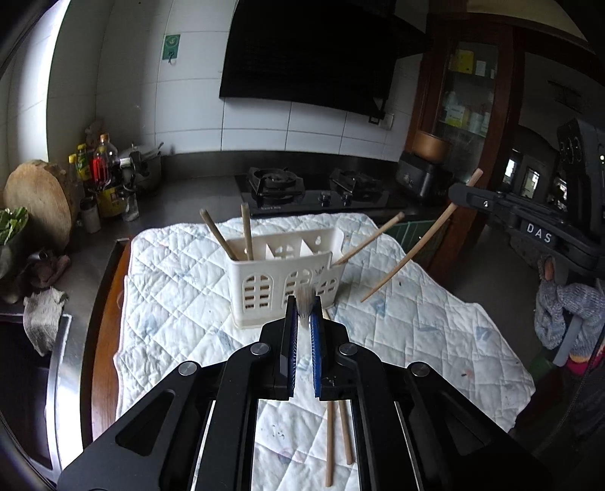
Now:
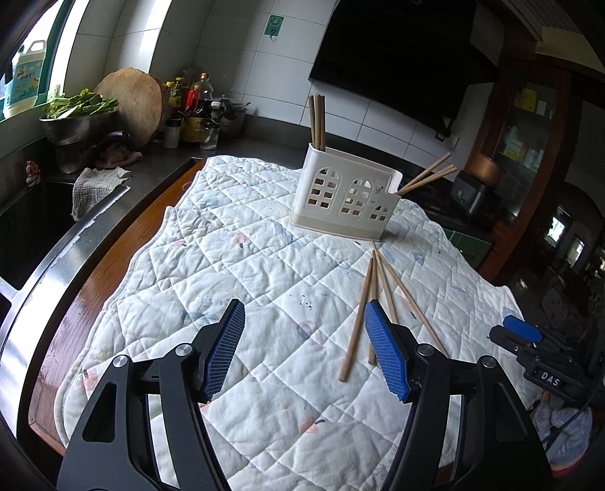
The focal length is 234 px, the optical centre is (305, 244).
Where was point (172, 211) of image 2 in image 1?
[121, 361]
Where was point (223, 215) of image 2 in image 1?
[167, 343]
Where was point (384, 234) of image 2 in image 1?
[338, 291]
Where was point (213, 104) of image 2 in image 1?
[123, 162]
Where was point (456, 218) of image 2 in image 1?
[408, 206]
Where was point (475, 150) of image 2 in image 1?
[414, 123]
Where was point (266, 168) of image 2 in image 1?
[194, 235]
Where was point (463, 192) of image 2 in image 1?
[409, 175]
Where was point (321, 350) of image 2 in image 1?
[304, 468]
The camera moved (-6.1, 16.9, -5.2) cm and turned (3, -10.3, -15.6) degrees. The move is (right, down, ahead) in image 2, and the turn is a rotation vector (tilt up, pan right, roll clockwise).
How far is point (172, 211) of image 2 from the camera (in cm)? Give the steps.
Match in image 1: (121, 361)
Lens distortion: too large to triangulate
Depth by eye ≈ 32.6 cm
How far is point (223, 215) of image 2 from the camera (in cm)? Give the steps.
Match in image 1: (167, 343)
Lens distortion: too large to triangulate
Depth by eye ≈ 38.7 cm
